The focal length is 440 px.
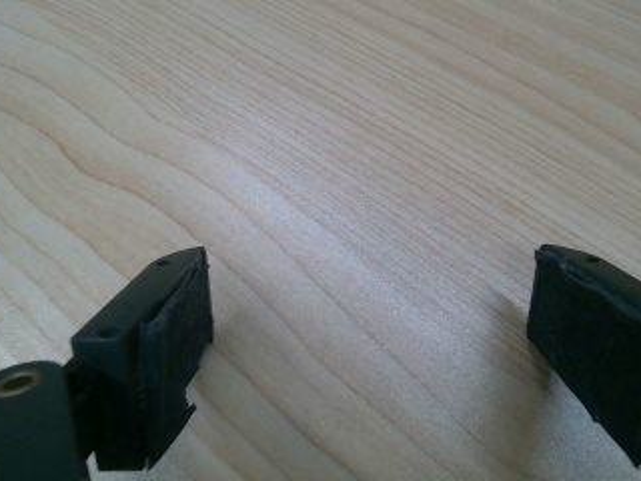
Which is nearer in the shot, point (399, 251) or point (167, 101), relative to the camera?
point (399, 251)

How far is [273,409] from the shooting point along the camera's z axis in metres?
0.10

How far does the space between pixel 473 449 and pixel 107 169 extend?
12.2cm

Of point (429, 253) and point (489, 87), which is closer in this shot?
point (429, 253)

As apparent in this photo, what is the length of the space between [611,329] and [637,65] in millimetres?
131

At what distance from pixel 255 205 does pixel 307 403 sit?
55mm

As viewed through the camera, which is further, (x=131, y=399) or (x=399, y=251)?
(x=399, y=251)

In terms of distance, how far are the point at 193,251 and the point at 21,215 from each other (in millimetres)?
67

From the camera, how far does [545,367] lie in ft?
0.33

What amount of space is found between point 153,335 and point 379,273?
0.06 m

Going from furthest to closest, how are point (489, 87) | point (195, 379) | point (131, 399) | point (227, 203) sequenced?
point (489, 87) > point (227, 203) > point (195, 379) > point (131, 399)

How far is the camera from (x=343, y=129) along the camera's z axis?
0.448 feet

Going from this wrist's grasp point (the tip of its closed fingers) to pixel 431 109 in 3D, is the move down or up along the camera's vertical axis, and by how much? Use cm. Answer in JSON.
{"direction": "up", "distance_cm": 5.1}

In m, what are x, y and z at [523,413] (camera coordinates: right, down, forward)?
(0.045, 0.038, 0.095)

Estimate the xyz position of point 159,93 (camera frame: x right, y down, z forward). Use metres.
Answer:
(-0.053, -0.049, 0.145)

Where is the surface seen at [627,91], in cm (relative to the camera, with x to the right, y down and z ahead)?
(10.4, -5.1, 14.4)

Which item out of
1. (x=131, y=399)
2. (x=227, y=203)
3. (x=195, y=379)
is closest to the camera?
(x=131, y=399)

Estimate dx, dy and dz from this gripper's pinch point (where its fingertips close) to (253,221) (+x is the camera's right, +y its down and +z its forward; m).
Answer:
(-0.030, -0.014, 0.008)

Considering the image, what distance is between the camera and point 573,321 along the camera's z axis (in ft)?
0.25

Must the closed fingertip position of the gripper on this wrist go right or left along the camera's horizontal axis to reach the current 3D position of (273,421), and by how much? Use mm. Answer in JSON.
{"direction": "left", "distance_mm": 22}

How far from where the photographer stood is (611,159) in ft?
0.42

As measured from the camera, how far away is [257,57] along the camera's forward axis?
0.15 m

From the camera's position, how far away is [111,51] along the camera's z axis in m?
0.15

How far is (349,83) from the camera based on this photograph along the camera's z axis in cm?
14.6

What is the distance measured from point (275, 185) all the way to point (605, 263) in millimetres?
84

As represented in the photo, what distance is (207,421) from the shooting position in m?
0.10

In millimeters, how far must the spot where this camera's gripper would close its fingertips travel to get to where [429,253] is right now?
18
